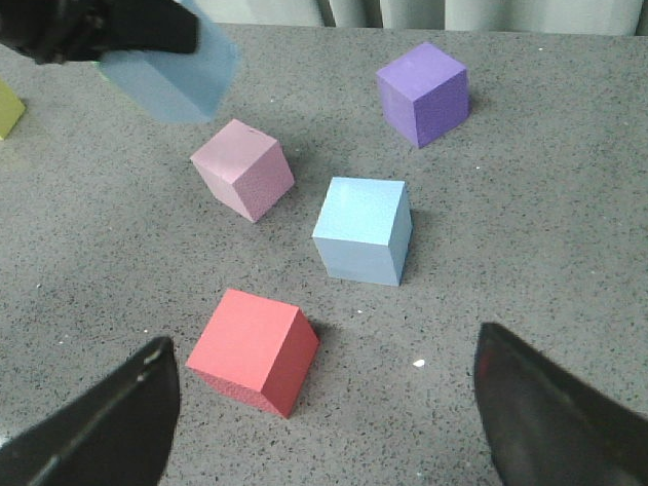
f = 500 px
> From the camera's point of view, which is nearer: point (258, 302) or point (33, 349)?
Should be point (258, 302).
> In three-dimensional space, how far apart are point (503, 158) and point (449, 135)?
About 5.8 cm apart.
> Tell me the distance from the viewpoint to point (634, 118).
Close to 44.6 cm.
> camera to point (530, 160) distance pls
It's roughly 44.7 cm from the lens.
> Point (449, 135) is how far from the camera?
Around 48.6 cm.
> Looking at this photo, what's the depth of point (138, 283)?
That's 47.2 cm.
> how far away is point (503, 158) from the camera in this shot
45.5 cm.
